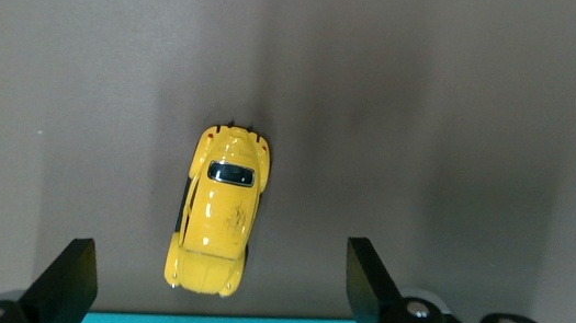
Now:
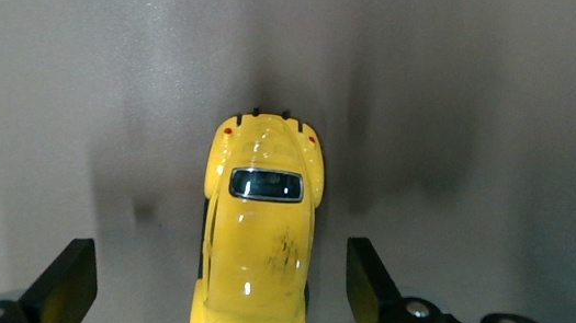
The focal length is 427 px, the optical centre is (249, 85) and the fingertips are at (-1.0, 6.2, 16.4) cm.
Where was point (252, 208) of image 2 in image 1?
[219, 187]
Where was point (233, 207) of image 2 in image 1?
[208, 185]
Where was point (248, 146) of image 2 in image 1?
[222, 147]
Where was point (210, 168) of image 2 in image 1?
[195, 158]
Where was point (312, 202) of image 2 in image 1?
[258, 188]
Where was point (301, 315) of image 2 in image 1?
[241, 262]
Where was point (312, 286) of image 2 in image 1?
[251, 246]
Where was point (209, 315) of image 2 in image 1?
[180, 254]
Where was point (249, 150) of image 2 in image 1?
[222, 150]
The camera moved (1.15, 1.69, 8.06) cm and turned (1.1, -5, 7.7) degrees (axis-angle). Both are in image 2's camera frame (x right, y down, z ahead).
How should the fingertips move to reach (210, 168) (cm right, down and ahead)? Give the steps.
Same point in image 1: (195, 158)
Lens distortion: small
Without the rotation = (195, 158) rotated by (-1.1, 5, -7.7) degrees = (243, 170)
Shift in x = 243 - 210 = 33 px
Pixels from centre = 243 - 249 = -6 px
Depth = (focal length * move right - pixels from centre * move ahead) / shift = (427 * 1.15 - (-6) * 8.06) / 33 = (491.05 - (-48.36)) / 33 = 539.41 / 33 = 16.3 cm
Right of the camera = (x - centre x) * depth / focal length = (210 - 249) * 16.3 / 427 = -1.5 cm
Down from the camera = (y - centre y) * depth / focal length = (168 - 85) * 16.3 / 427 = 3.2 cm
Offset = (right, down, depth) - fingertips = (-1.5, 3.2, 16.3) - (-1.0, 6.2, 16.4) = (-0.5, -3.0, -0.1) cm
Between the fingers? no
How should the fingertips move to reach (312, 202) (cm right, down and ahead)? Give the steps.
Same point in image 1: (258, 188)
Lens distortion: small
Without the rotation = (258, 188) rotated by (-1.1, 5, -7.7) degrees = (310, 193)
Shift in y = 193 - 202 = -9 px, too small to triangulate
Depth by eye ≈ 15.1 cm
Right of the camera = (x - centre x) * depth / focal length = (312 - 249) * 15.1 / 427 = 2.2 cm
Down from the camera = (y - centre y) * depth / focal length = (202 - 85) * 15.1 / 427 = 4.1 cm
Offset = (right, down, depth) - fingertips = (2.2, 4.1, 15.1) - (-1.0, 6.2, 16.4) = (3.2, -2.1, -1.3) cm
Between the fingers? no
